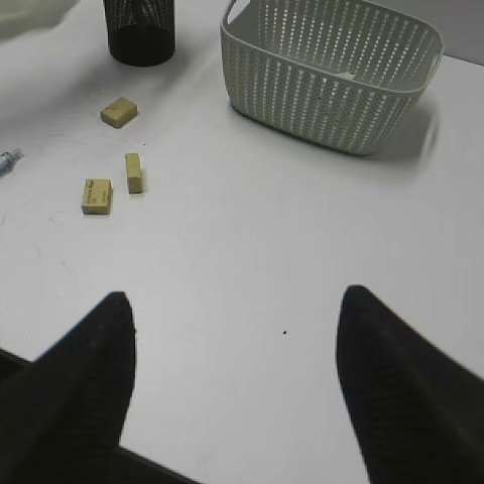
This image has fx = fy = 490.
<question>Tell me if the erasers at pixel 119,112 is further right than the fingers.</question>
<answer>no</answer>
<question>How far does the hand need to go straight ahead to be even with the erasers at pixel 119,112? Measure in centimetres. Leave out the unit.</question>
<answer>39.9</answer>
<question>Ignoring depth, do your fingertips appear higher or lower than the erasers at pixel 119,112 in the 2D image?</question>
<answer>lower</answer>
